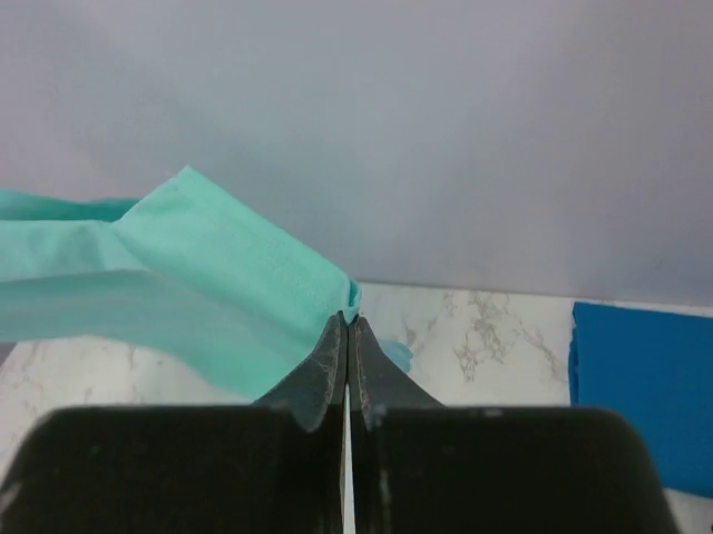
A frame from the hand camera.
The folded blue t-shirt at pixel [641, 389] vs pixel [694, 48]: is the first one farther from the camera? Return a boolean.
Answer: True
What's the depth of pixel [100, 357] in this frame? Answer in cm.
Answer: 67.2 centimetres
Next: pixel [681, 267] or pixel [389, 375], which is closer to the camera?
Answer: Pixel [389, 375]
Which is at less depth: pixel [668, 483] or pixel [254, 244]?
Answer: Pixel [254, 244]
How far from the camera would you say pixel [543, 42] is? Answer in cm.
Answer: 33.9 centimetres
If you stretched a string from pixel [254, 244] straight to the folded blue t-shirt at pixel [641, 389], how long would it be? Answer in cm.
Answer: 47.3 centimetres
